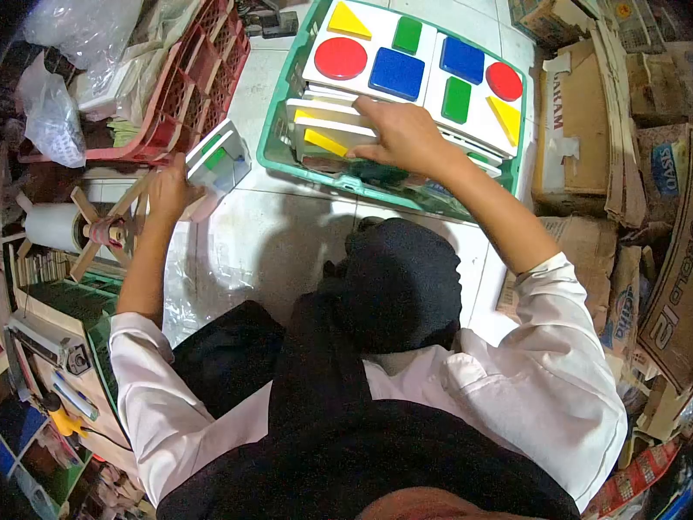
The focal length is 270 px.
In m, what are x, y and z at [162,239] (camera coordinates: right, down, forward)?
(-0.268, -0.030, 0.320)

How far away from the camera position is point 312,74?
345mm

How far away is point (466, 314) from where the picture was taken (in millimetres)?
728

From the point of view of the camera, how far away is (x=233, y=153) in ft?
1.506

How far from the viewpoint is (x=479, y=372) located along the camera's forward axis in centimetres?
18.2

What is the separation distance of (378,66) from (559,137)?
0.580m

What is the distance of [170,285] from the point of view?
626 millimetres

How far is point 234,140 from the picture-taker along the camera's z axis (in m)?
0.437

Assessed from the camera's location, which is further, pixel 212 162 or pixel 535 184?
pixel 535 184

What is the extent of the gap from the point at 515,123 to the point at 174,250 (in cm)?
84.7

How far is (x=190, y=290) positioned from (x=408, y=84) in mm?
701

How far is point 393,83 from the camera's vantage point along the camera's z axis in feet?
1.156

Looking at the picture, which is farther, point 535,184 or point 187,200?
point 535,184

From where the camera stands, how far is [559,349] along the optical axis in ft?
0.515

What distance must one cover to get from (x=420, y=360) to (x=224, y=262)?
0.553 metres

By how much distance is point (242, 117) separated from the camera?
0.568m

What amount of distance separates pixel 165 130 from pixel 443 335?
546 millimetres

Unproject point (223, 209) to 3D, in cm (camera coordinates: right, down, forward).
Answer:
(-30.9, -12.8, 61.3)

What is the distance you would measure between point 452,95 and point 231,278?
2.096ft

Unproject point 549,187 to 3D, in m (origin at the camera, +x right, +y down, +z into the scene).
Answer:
(0.584, -0.212, 0.583)
